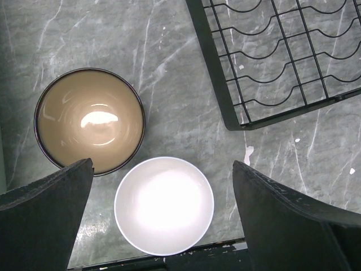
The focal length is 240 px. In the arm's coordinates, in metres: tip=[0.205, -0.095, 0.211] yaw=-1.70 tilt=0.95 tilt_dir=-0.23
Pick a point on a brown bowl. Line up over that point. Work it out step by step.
Brown bowl: at (90, 121)
Going straight down, the gripper lands at: (149, 158)
Offset right in the image ~ -0.078 m
Offset up in the image ~ 0.047 m
Image right, in the arm's axes = (cos(yaw), sin(yaw)) = (cos(-1.70), sin(-1.70)) = (-0.129, -0.992)
Image up, in the arm's axes = (-sin(yaw), cos(yaw)) = (0.992, -0.129)
Move = offset right * image right + offset up * image up = -0.078 * (-0.129, -0.992) + 0.047 * (0.992, -0.129) = (0.057, 0.071) m
Target = tip + move = (0.205, -0.095) + (0.057, 0.071) = (0.262, -0.024) m
Length of the move = sqrt(0.057**2 + 0.071**2) = 0.091 m
Lined up before the move (within 0.02 m)? 0.091 >= 0.02, so no
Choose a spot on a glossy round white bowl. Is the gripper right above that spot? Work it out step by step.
Glossy round white bowl: at (164, 205)
Going straight down, the gripper lands at: (149, 158)
Offset right in the image ~ 0.025 m
Offset up in the image ~ -0.067 m
Image right, in the arm's axes = (cos(yaw), sin(yaw)) = (cos(-1.70), sin(-1.70)) = (-0.129, -0.992)
Image up, in the arm's axes = (-sin(yaw), cos(yaw)) = (0.992, -0.129)
Move = offset right * image right + offset up * image up = 0.025 * (-0.129, -0.992) + (-0.067) * (0.992, -0.129) = (-0.070, -0.016) m
Target = tip + move = (0.205, -0.095) + (-0.070, -0.016) = (0.135, -0.111) m
Length of the move = sqrt((-0.070)**2 + (-0.016)**2) = 0.072 m
Lined up (within 0.02 m)? 0.072 >= 0.02, so no
